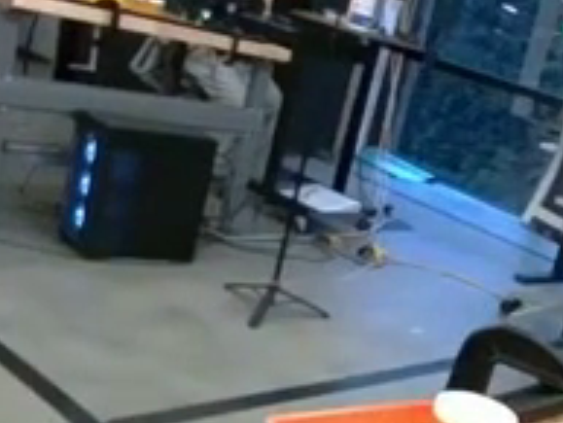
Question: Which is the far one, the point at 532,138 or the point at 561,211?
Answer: the point at 532,138

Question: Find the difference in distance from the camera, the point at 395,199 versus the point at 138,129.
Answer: roughly 5.3 feet

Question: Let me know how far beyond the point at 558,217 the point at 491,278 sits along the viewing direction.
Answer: roughly 2.3 feet

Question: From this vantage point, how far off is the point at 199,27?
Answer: roughly 11.2 feet

